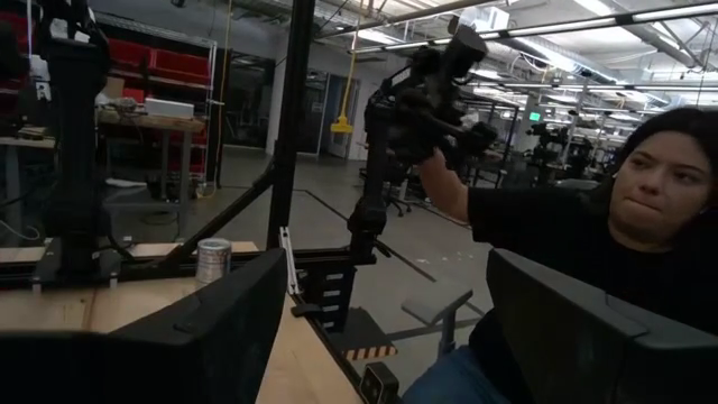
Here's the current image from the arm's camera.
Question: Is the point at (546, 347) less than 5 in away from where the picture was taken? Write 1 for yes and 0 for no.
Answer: 1

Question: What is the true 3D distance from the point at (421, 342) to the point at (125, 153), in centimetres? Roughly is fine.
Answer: Looks like 300 cm.

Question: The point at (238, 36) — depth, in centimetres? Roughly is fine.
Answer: The camera is 491 cm from the point at (238, 36).

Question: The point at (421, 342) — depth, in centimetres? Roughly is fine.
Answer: It's 220 cm away.

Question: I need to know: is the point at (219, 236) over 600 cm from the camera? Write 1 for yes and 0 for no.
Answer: 0

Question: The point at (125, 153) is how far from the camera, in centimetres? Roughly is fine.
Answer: Roughly 325 cm from the viewpoint.

